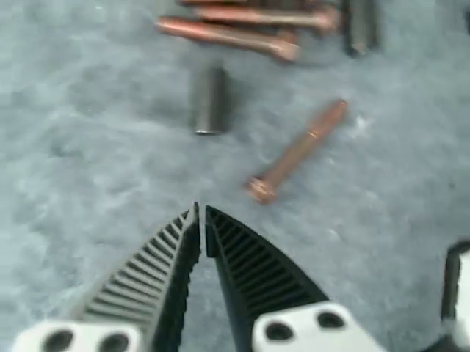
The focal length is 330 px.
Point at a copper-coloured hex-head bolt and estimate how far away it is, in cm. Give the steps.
Position in the image: (281, 45)
Edge pixels: (161, 17), (298, 48)
Apparent span = √((298 - 161)² + (48 - 17)²) = 140 px
Physical span ≈ 7.3 cm
Depth = focal length · physical span / apparent span = 330 · 7.3 / 140 = 17.2 cm
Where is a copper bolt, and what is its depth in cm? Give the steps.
Position in the image: (324, 18)
Edge pixels: (203, 19), (341, 19)
Apparent span = 341 - 203 = 138 px
Physical span ≈ 7.3 cm
Depth = focal length · physical span / apparent span = 330 · 7.3 / 138 = 17.5 cm
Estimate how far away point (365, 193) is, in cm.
19.1
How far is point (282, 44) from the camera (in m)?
0.172
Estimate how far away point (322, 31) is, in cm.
17.6
